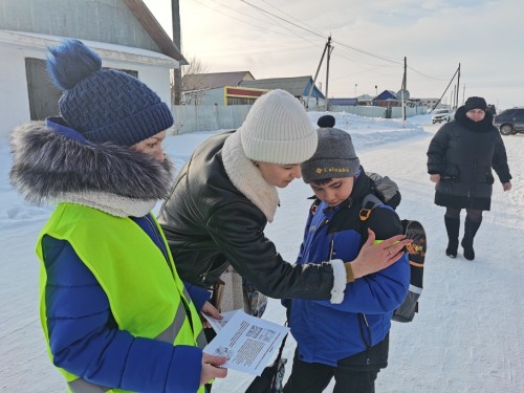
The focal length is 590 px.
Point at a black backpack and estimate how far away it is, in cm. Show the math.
Position in the image: (410, 230)
Edge pixels: (379, 175), (417, 311)
Span in pixels = √((417 − 379)² + (311 − 175)²) = 141 px
Physical span ≈ 40.5 cm
Depth = focal length × physical span / span in pixels = 590 × 40.5 / 141 = 169.5 cm
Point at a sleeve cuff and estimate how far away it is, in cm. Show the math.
Position in the image: (339, 281)
Edge pixels: (337, 303), (339, 259)
Span in pixels = √((339 − 337)² + (303 − 259)²) = 44 px
Physical span ≈ 11.3 cm
Depth = focal length × physical span / span in pixels = 590 × 11.3 / 44 = 151.5 cm
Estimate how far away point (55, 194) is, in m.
1.277
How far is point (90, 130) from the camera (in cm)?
132.3
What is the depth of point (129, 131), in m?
1.346
